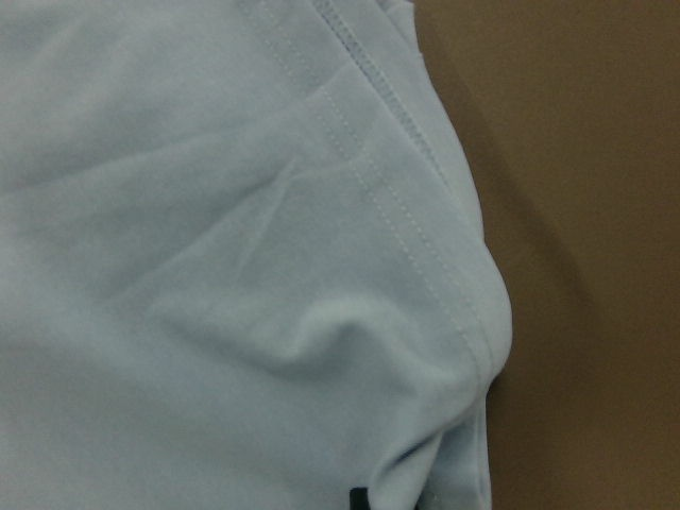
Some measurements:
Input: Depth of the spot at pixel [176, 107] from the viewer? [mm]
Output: 166 mm, roughly.
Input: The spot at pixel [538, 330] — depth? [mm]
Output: Approximately 153 mm.
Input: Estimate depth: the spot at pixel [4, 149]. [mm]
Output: Approximately 169 mm.
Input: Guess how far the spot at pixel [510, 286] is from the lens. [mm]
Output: 155 mm, roughly.
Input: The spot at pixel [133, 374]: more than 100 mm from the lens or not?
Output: yes
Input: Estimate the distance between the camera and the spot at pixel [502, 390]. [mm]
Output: The camera is 152 mm from the spot at pixel [502, 390].
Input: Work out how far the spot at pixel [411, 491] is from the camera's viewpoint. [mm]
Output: Roughly 143 mm.
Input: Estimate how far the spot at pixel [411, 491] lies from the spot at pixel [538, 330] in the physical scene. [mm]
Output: 62 mm
